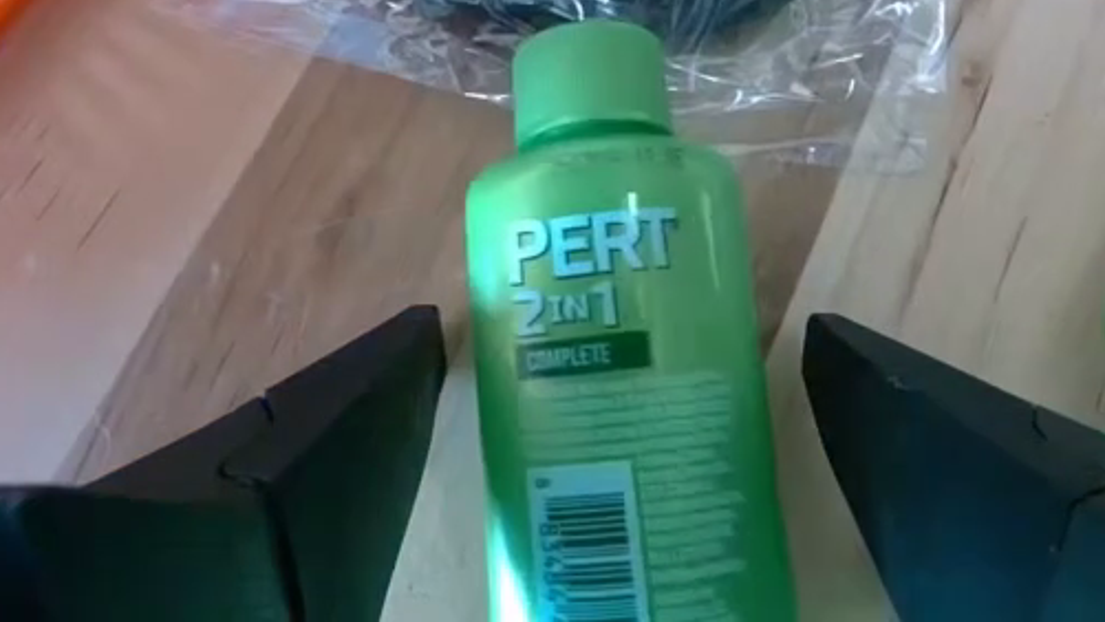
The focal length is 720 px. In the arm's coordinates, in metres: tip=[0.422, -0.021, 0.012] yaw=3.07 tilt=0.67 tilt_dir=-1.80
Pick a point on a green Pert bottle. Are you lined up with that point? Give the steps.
Green Pert bottle: at (607, 378)
Going straight down, the gripper lands at: (624, 354)
Error right in the picture: about -0.007 m
Error up in the picture: about -0.005 m
Picture right, in the arm's axes = (cos(yaw), sin(yaw)) = (cos(3.07), sin(3.07)) = (-0.997, 0.072)
Picture up, in the arm's axes = (-sin(yaw), cos(yaw)) = (-0.072, -0.997)
Move = error right * picture right + error up * picture up = -0.007 * (-0.997, 0.072) + (-0.005) * (-0.072, -0.997) = (0.007, 0.004) m
Target = tip + move = (0.422, -0.021) + (0.007, 0.004) = (0.429, -0.017) m
Distance to move = sqrt(0.007^2 + 0.004^2) = 0.008 m
Lined up (within 0.02 m)? 0.008 < 0.02, so yes
